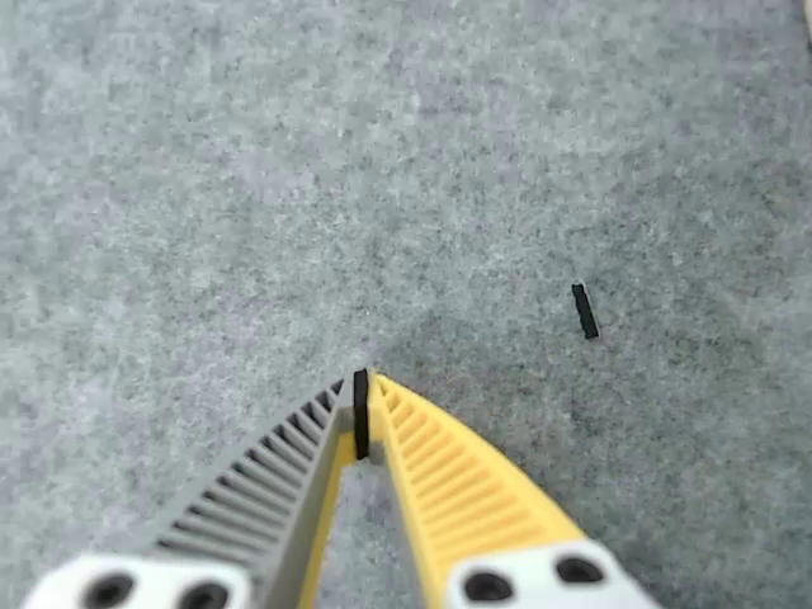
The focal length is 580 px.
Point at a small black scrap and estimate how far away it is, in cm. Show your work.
Position in the image: (584, 311)
Edge pixels: (576, 281), (593, 337)
Size in pixels = sqrt((593 - 576)^2 + (337 - 281)^2) = 59 px
True size: about 1.3 cm
Distance = focal length * true size / size in pixels = 580 * 1.3 / 59 = 12.8 cm
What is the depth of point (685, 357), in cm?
12.9
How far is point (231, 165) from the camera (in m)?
0.14
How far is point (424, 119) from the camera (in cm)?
13.8
